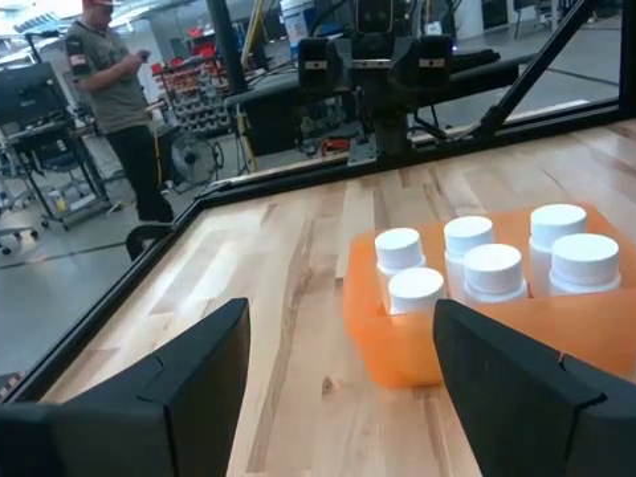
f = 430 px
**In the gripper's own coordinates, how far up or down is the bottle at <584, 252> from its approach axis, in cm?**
down 3.3 cm

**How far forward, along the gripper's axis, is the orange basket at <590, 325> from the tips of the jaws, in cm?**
approximately 11.2 cm

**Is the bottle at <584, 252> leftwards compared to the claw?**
nope

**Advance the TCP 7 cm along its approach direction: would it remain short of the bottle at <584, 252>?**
yep

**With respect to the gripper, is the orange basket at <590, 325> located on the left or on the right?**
right

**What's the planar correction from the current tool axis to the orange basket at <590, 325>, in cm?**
right 14.9 cm and down 6.9 cm

